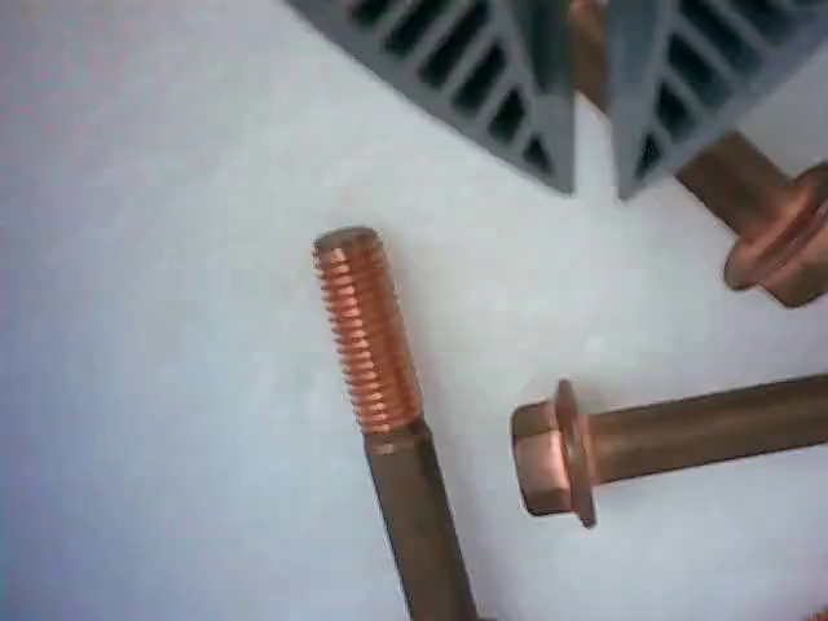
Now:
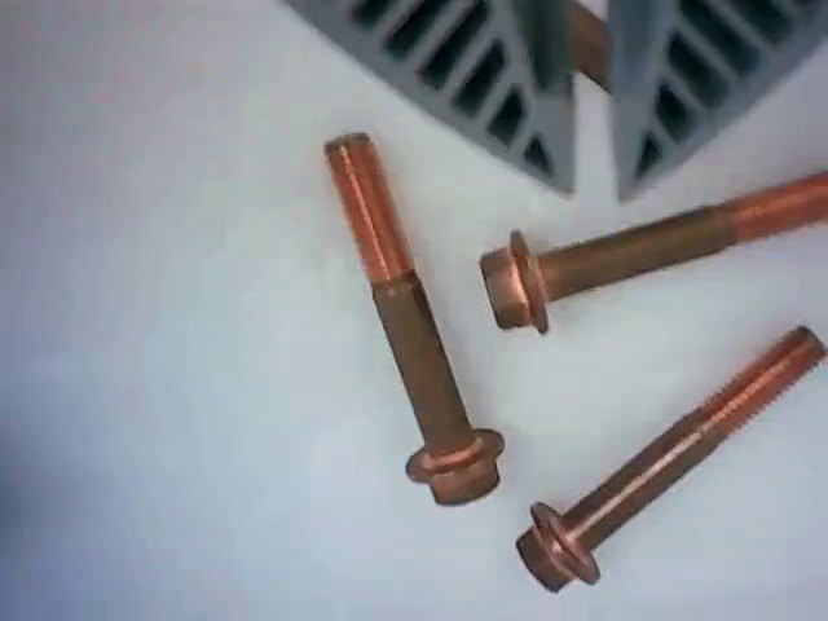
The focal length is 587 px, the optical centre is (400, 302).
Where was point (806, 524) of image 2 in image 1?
out of view
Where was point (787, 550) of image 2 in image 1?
out of view
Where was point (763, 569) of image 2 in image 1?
out of view
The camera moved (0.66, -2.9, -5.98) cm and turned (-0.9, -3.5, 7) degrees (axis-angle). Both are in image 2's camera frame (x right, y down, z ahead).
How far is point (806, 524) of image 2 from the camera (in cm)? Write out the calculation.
Same point in image 1: out of view, so can't triangulate
Depth by eye ~ 21.4 cm
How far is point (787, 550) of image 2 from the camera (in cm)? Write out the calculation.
Same point in image 1: out of view, so can't triangulate
Depth by eye ~ 21.2 cm
